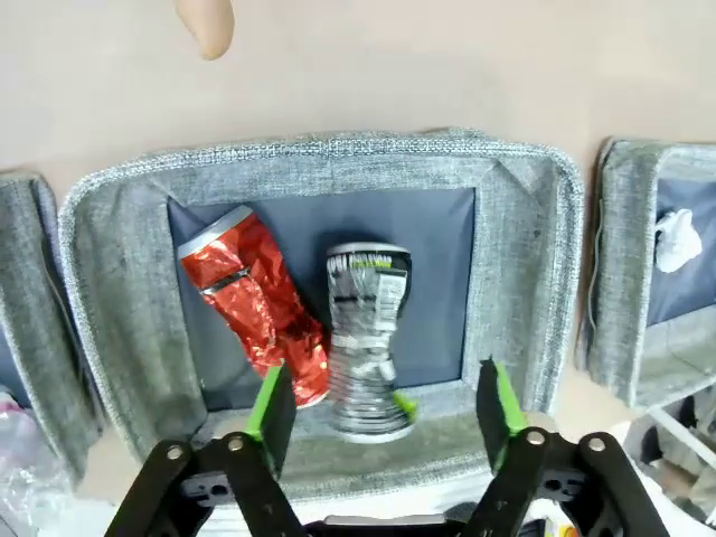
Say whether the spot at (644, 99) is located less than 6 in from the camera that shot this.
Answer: No.
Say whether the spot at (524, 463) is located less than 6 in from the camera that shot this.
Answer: Yes.
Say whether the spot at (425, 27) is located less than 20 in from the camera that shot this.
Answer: Yes.
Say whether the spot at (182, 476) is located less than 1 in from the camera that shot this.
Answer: No.
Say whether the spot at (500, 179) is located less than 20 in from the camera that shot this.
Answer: Yes.
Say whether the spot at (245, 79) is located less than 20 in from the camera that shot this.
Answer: Yes.
